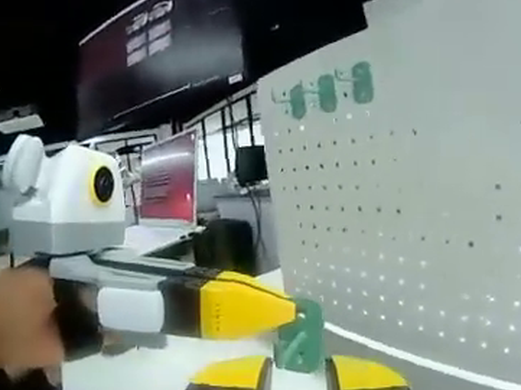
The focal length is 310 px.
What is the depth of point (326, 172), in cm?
36.3
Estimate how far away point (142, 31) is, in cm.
61.4
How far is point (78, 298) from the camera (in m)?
0.117
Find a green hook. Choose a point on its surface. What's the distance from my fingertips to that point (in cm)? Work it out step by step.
Where the fingertips would meet: at (320, 338), depth ≈ 12.8 cm
Green hook: at (300, 335), depth ≈ 14.6 cm
Forward = object depth - fingertip depth = 14.6 - 12.8 = 1.8 cm
Right of the fingertips ≈ -0.8 cm
Down from the fingertips ≈ 0.6 cm
Total distance = √(forward² + right² + down²) = √(1.8² + (-0.8)² + 0.6²) = 2.1 cm
